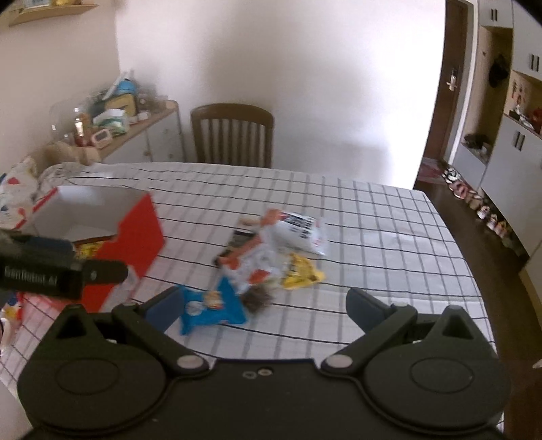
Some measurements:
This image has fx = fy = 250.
the surface at x=472, y=217 distance from lens: 169 cm
range to the red-and-white cardboard box at pixel x=135, y=237: 33 cm
depth of the cluttered sideboard at pixel x=137, y=128: 87 cm
estimated depth of the yellow packet at pixel x=301, y=270: 34 cm
